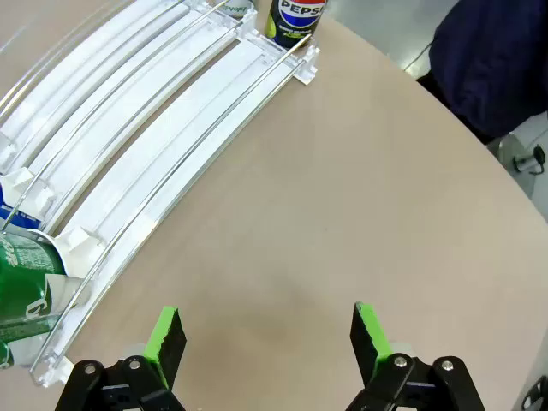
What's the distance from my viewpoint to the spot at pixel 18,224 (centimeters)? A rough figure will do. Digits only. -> 18
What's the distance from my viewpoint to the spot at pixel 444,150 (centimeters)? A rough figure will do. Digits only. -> 31
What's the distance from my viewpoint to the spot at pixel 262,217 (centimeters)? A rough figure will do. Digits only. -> 26
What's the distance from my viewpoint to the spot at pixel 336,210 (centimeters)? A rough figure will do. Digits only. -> 27
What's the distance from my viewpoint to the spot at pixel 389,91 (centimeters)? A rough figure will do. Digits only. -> 31
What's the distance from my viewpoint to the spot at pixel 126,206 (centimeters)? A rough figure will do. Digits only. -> 24
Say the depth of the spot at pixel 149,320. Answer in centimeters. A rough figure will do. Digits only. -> 23
